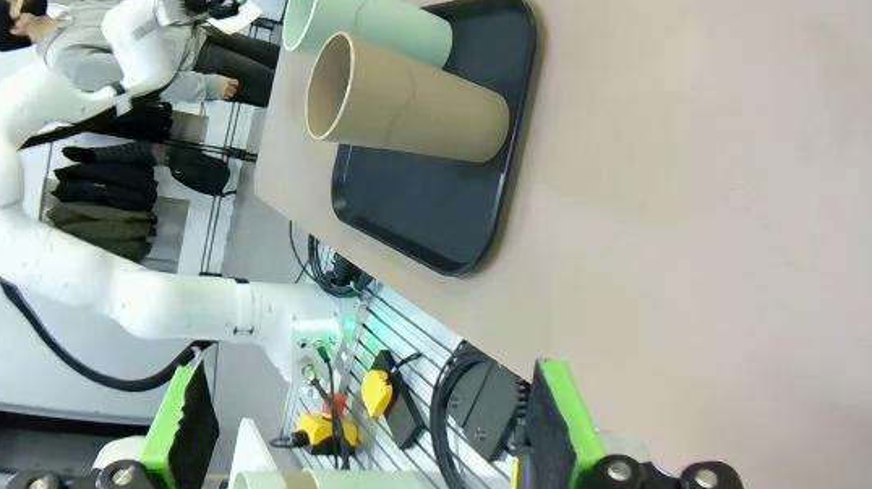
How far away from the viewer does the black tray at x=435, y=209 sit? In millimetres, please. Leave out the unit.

577

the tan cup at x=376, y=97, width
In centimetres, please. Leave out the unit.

7.3

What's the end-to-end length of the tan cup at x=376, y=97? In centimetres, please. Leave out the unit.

17.0

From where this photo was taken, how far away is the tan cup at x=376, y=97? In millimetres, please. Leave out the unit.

423

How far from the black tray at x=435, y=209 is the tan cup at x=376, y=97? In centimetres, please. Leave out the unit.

18.5

